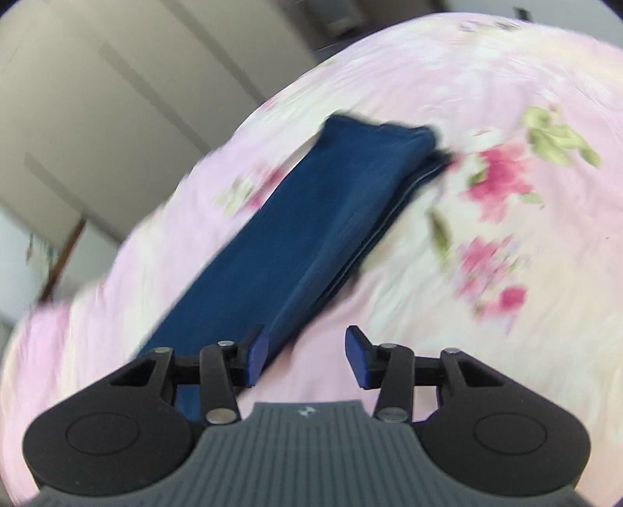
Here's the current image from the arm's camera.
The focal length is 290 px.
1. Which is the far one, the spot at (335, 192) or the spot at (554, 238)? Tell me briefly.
Probably the spot at (335, 192).
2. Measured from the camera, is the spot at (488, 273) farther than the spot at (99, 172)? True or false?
False
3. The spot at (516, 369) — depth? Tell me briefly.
Maybe 14.5cm.
